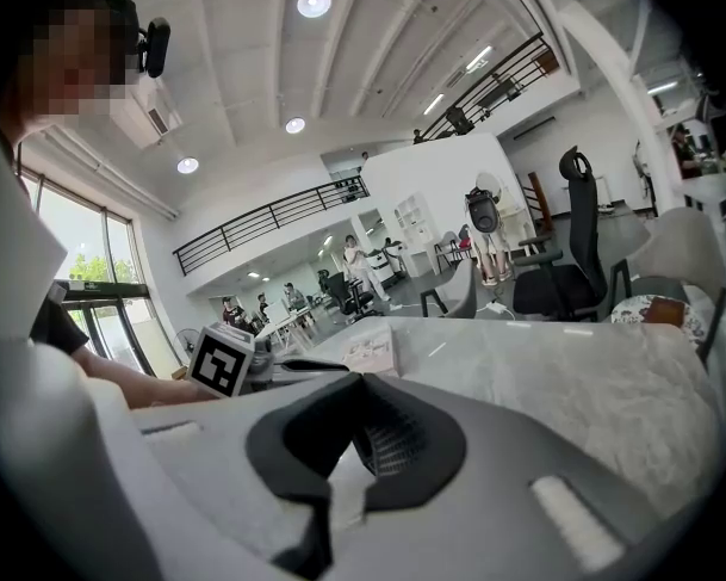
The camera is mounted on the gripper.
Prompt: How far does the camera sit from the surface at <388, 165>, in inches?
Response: The camera is separated from the surface at <388, 165> by 166 inches.

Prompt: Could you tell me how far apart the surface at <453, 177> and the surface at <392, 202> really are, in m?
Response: Measured in 3D, the distance from the surface at <453, 177> to the surface at <392, 202> is 2.02 metres.

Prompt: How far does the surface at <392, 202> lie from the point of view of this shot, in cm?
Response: From the viewpoint of this photo, the surface at <392, 202> is 473 centimetres away.

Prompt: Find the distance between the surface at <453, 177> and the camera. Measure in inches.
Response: The camera is separated from the surface at <453, 177> by 117 inches.

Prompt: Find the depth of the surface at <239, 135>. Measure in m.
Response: The range from the camera to the surface at <239, 135> is 3.75 metres.

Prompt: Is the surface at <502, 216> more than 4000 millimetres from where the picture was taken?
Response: No

